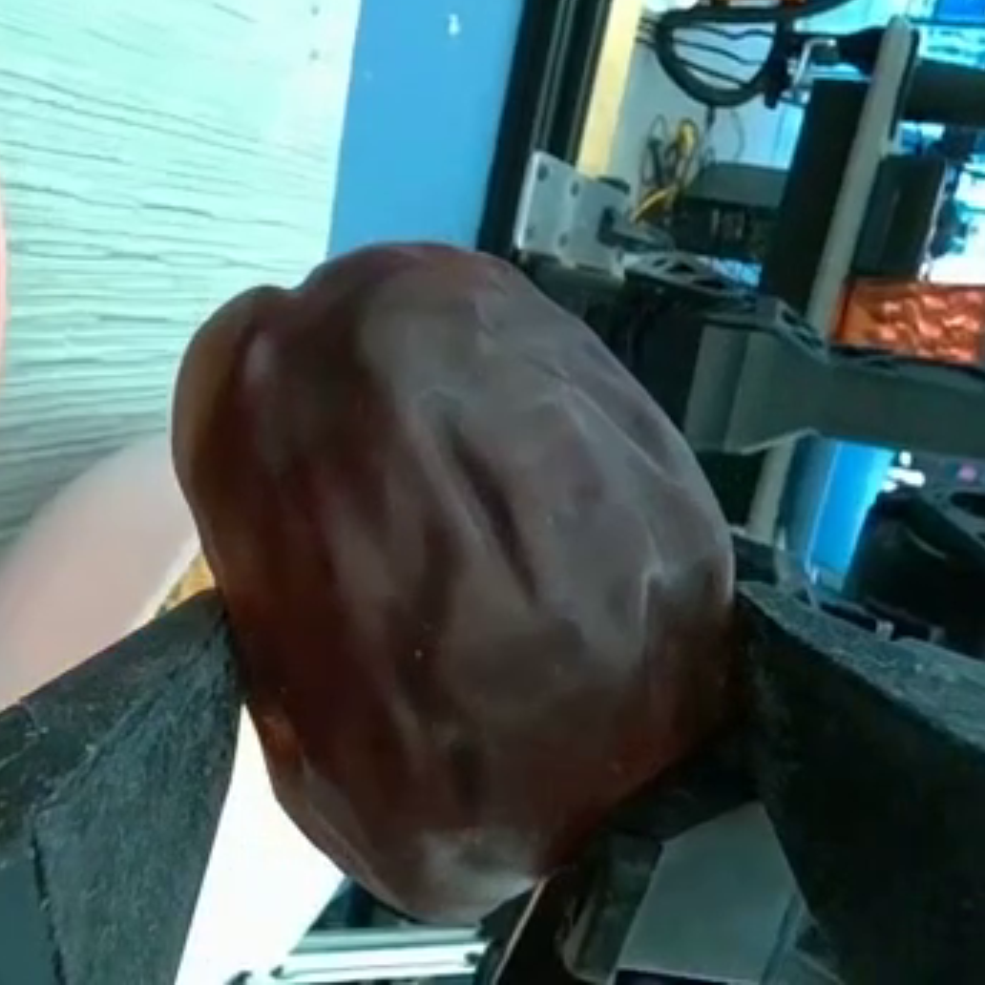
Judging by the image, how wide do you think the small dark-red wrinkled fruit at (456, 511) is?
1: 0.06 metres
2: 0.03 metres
1
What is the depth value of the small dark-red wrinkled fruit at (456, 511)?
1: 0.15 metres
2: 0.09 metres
2
